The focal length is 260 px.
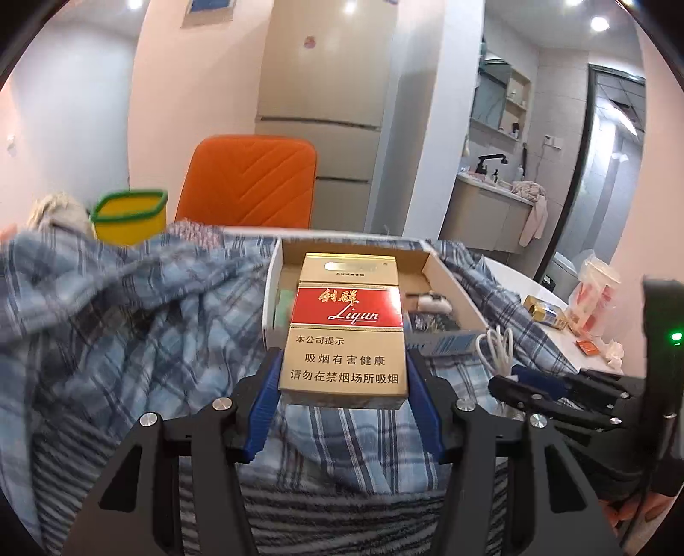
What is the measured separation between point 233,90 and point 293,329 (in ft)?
5.239

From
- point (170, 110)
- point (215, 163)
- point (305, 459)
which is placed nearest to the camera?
point (305, 459)

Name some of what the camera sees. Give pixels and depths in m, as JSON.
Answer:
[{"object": "cardboard box", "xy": [445, 274], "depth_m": 0.365}, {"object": "yellow bin", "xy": [128, 218], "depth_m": 0.288}, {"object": "orange chair", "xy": [252, 184], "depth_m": 0.530}]

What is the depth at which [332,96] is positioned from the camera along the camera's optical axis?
85.2 cm

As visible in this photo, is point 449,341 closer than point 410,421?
No

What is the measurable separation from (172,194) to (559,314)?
6.207 feet

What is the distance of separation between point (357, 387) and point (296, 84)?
1094 mm

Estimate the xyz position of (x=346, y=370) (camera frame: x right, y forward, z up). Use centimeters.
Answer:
(0.2, 10.8, -3.6)

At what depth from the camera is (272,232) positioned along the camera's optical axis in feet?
1.612

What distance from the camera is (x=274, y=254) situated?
326mm

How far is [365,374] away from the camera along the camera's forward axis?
106mm

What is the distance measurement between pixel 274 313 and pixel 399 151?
140.7 centimetres

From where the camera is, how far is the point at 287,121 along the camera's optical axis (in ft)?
2.892

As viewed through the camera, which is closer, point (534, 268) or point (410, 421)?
point (410, 421)

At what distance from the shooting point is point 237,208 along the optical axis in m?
0.555

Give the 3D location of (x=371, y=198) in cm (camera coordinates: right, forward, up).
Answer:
(20.7, 168.1, 57.9)

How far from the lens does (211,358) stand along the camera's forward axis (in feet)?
0.708

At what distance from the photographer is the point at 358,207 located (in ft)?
3.807
